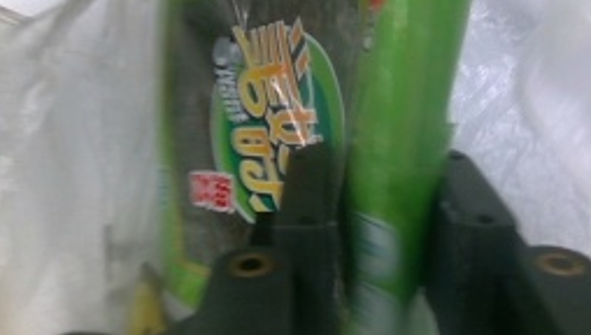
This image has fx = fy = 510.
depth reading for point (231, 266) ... 68 mm
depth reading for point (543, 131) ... 152 mm
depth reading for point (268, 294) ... 61 mm
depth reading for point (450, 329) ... 72 mm
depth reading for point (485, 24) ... 170 mm
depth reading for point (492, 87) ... 163 mm
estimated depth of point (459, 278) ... 70 mm
